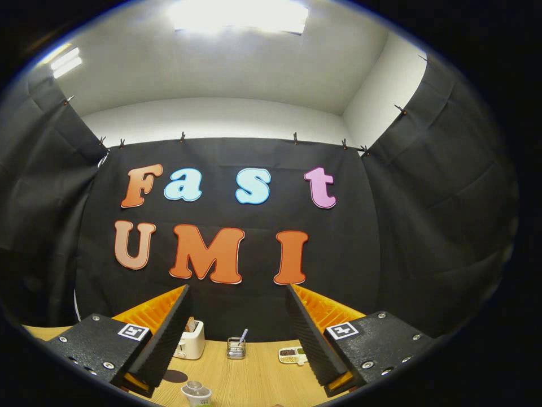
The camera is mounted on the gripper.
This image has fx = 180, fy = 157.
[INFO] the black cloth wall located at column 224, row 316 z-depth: 653 mm
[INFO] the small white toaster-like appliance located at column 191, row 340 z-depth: 402 mm
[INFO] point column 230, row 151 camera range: 1060 mm
